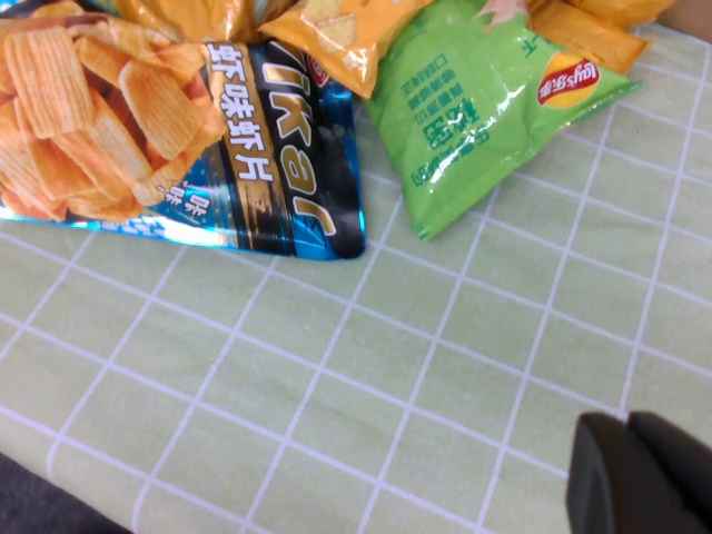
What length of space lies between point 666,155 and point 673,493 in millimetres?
374

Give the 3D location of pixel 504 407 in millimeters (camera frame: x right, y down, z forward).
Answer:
(75, 63, 336)

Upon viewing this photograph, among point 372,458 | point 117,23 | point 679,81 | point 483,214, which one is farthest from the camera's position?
point 679,81

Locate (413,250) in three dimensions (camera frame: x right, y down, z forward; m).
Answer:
(0.033, -0.017, 0.375)

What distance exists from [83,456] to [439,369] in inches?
6.90

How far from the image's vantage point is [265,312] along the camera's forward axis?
1.161 ft

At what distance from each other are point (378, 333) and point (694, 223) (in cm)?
19.8

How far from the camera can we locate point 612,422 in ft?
0.359

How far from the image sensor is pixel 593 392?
34.2 centimetres

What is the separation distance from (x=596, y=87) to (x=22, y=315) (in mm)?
318

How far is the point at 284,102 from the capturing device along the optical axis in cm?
36.6

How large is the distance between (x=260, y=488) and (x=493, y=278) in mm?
164

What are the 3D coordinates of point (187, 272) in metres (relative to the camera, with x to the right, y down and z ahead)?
(-0.089, -0.005, 0.363)

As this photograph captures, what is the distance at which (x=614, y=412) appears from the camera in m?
0.338

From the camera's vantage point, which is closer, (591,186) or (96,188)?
(96,188)

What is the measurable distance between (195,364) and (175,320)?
27 mm

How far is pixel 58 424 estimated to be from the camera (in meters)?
0.323

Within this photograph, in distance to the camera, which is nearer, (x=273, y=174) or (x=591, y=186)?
(x=273, y=174)

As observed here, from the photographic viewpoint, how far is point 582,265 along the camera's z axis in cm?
37.6

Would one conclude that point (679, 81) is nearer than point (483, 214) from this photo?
No

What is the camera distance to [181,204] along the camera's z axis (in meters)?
0.350

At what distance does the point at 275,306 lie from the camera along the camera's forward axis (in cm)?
35.6

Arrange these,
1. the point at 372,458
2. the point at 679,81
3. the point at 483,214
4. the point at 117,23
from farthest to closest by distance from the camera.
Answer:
1. the point at 679,81
2. the point at 483,214
3. the point at 117,23
4. the point at 372,458
